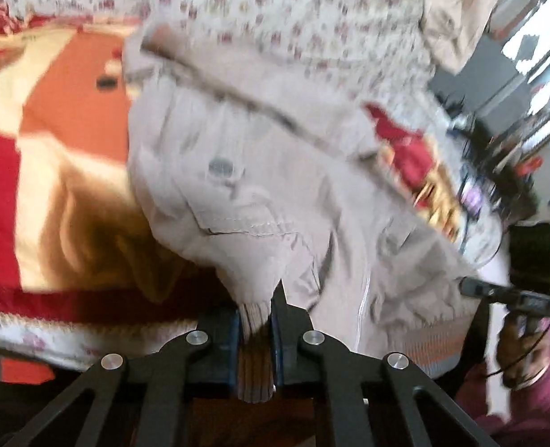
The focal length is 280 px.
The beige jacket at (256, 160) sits 271 millimeters from the camera.
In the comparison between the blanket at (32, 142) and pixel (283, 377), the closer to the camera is pixel (283, 377).
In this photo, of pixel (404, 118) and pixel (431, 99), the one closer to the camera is pixel (404, 118).
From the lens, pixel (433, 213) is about 487 millimeters away.
